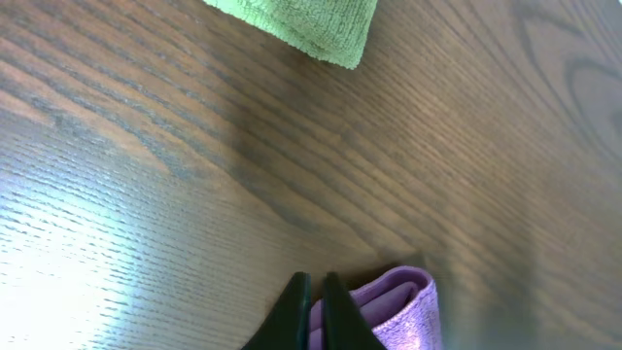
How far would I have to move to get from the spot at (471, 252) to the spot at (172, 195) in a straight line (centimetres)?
25.6
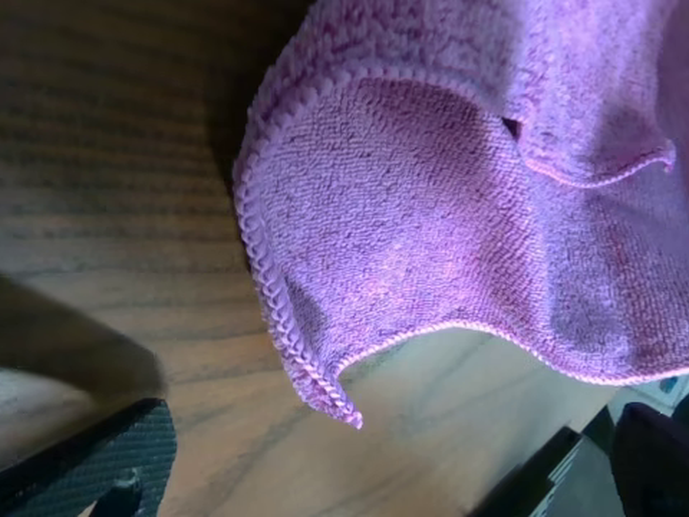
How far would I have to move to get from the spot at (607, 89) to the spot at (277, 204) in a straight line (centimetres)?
15.7
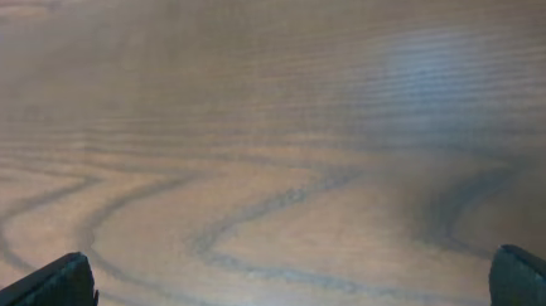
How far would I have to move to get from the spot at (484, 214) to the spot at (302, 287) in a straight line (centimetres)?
10.3
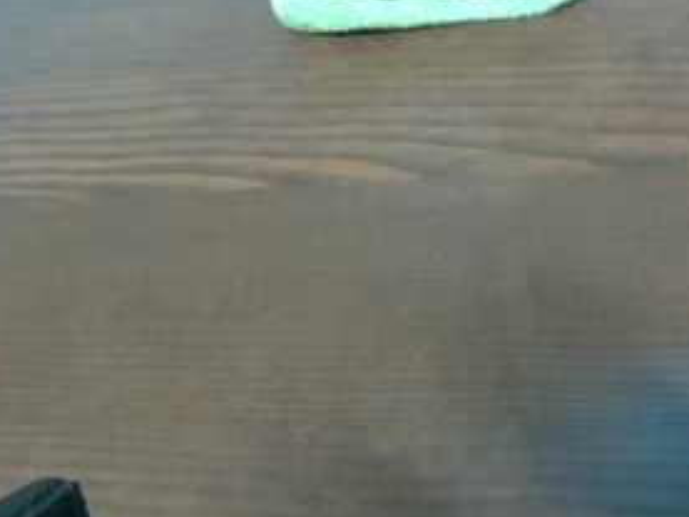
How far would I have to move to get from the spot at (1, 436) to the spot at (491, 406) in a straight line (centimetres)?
15.6
